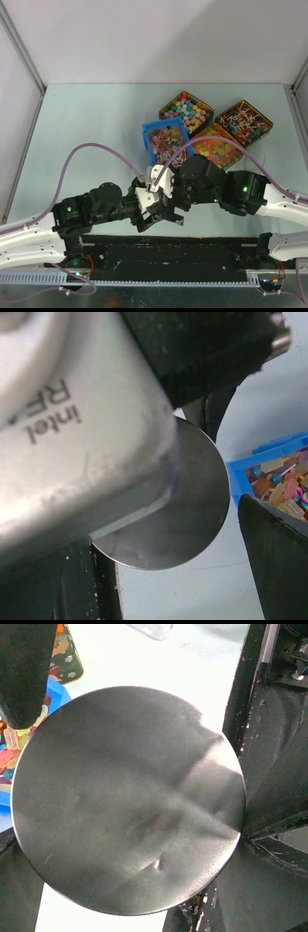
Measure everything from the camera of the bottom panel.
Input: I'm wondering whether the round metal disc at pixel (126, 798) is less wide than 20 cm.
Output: yes
